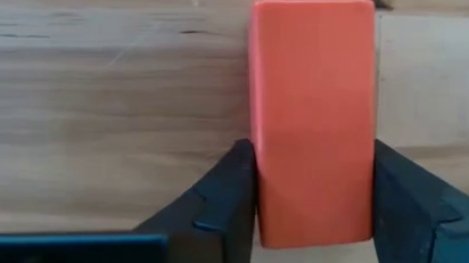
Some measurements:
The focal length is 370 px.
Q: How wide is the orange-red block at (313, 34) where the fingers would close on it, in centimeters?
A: about 2.9 cm
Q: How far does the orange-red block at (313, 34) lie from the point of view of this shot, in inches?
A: about 3.4 in
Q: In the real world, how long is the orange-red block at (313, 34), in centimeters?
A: about 5.9 cm
